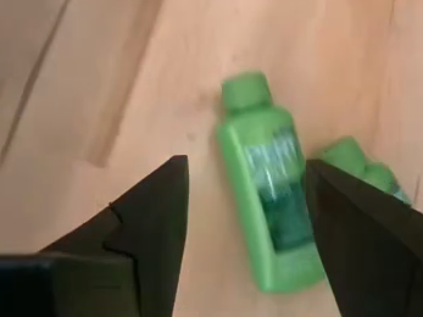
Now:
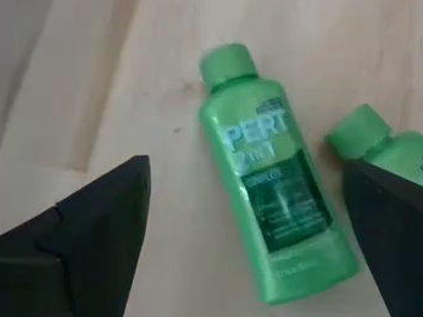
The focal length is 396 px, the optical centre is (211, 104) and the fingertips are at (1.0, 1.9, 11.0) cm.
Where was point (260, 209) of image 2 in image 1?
[272, 218]
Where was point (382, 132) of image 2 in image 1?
[362, 162]
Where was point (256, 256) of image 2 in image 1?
[260, 254]
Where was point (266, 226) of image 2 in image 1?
[275, 232]
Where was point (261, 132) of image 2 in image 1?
[277, 155]
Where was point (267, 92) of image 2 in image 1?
[281, 119]
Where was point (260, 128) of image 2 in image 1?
[276, 151]
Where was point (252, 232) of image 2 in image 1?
[260, 235]
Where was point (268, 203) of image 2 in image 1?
[279, 214]
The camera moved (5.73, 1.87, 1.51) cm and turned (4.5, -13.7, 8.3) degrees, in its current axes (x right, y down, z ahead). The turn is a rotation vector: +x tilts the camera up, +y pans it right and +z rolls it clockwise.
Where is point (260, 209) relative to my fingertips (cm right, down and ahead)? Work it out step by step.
Same point in image 1: (272, 218)
Lens distortion: small
With the camera's turn undone = (272, 218) rotated by (-4.5, 13.7, -8.3) degrees = (398, 244)
Disparity in x = 398 - 260 = 138 px
Pixels from centre = 398 - 211 = 187 px
Depth = (focal length * move right - pixels from centre * move ahead) / disparity = (396 * 5.73 - 187 * 1.51) / 138 = (2269.08 - 282.37) / 138 = 1986.71 / 138 = 14.4 cm
Right of the camera = (x - centre x) * depth / focal length = (260 - 211) * 14.4 / 396 = 1.8 cm
Down from the camera = (y - centre y) * depth / focal length = (209 - 104) * 14.4 / 396 = 3.8 cm
From the fingertips = (right, down, depth) - fingertips = (1.8, 3.8, 14.4) - (1.0, 1.9, 11.0) = (0.8, 1.9, 3.4) cm
Between the fingers? no
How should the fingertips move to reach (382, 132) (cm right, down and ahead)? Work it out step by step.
Same point in image 1: (362, 162)
Lens distortion: small
With the camera's turn undone = (362, 162) rotated by (-4.5, 13.7, -8.3) degrees = (498, 171)
Disparity in x = 498 - 382 = 116 px
Pixels from centre = 498 - 211 = 287 px
Depth = (focal length * move right - pixels from centre * move ahead) / disparity = (396 * 5.73 - 287 * 1.51) / 116 = (2269.08 - 433.37) / 116 = 1835.71 / 116 = 15.8 cm
Right of the camera = (x - centre x) * depth / focal length = (382 - 211) * 15.8 / 396 = 6.8 cm
Down from the camera = (y - centre y) * depth / focal length = (132 - 104) * 15.8 / 396 = 1.1 cm
From the fingertips = (right, down, depth) - fingertips = (6.8, 1.1, 15.8) - (1.0, 1.9, 11.0) = (5.8, -0.8, 4.8) cm
Between the fingers? no
